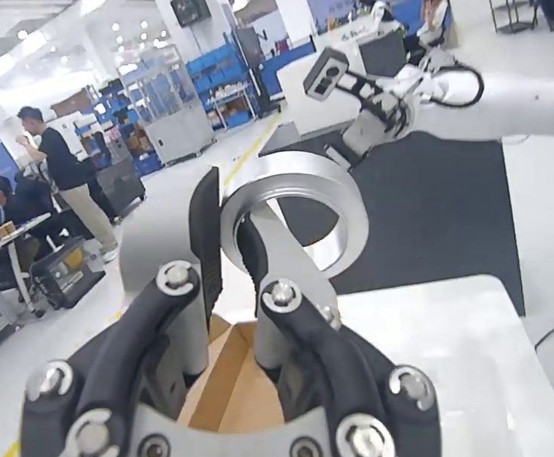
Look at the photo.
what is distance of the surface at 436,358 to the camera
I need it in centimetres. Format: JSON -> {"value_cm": 61.7}
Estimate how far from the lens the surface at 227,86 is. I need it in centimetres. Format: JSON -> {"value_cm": 558.6}
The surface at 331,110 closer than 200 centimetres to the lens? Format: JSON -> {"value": true}
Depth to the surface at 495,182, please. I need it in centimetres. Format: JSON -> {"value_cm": 121.0}
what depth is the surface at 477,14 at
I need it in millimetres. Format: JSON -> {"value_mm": 6133}
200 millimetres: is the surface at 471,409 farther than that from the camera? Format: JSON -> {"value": true}
